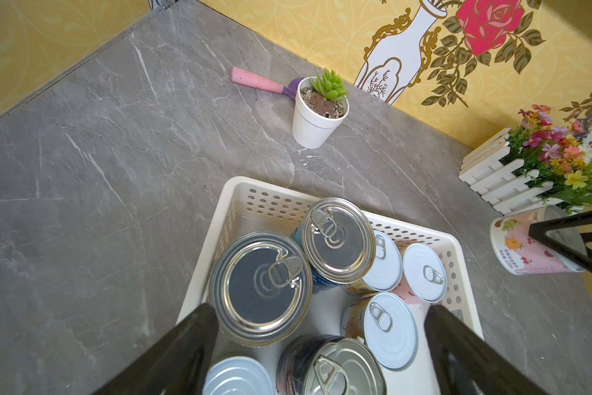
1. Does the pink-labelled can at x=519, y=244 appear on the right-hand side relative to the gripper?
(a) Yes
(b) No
a
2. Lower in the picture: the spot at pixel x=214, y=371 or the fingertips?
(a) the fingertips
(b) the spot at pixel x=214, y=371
b
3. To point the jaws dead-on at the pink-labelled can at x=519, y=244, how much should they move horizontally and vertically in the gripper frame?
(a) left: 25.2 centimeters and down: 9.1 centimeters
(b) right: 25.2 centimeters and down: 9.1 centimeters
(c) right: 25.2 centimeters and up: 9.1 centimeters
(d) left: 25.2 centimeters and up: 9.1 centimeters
b
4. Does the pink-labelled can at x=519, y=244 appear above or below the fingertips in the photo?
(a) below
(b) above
b
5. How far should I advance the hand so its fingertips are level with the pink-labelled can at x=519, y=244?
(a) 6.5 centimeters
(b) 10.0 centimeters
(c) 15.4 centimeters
c
